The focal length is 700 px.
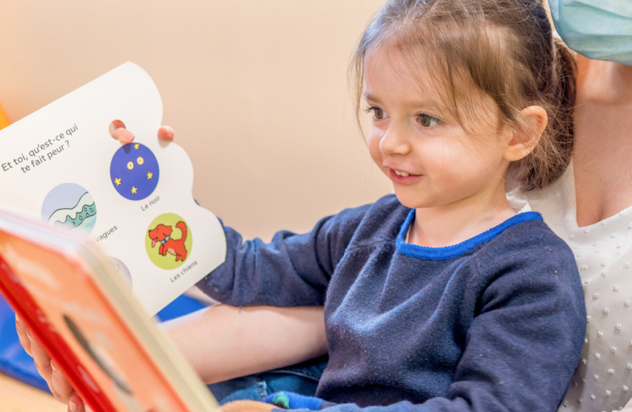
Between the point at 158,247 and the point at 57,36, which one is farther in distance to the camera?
the point at 57,36

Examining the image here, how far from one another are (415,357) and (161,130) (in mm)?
453

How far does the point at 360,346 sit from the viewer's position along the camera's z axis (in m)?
0.84

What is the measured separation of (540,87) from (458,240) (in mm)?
212

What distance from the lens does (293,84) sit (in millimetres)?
1468

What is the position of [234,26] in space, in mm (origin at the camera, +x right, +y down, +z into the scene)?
(-179, -394, 1530)

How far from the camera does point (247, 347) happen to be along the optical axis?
102 centimetres

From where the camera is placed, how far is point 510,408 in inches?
27.1

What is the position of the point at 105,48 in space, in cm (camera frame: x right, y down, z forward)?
(-52, -39, 173)

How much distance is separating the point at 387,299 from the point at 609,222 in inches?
11.0

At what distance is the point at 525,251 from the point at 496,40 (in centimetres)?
24

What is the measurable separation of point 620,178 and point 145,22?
46.6 inches

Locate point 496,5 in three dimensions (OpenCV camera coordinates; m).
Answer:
(0.21, -0.23, 0.81)

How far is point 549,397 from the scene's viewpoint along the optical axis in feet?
2.32

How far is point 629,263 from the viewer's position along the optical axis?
0.78 metres

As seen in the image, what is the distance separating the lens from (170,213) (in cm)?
95

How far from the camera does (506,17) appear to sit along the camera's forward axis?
81 cm

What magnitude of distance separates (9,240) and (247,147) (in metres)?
1.07

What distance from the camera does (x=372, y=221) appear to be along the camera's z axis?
38.2 inches

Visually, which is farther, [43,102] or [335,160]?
[43,102]

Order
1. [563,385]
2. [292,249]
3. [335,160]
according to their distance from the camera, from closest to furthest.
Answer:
[563,385]
[292,249]
[335,160]

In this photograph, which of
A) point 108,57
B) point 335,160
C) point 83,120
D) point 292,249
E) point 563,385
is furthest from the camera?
point 108,57

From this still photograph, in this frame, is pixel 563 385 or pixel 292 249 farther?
pixel 292 249
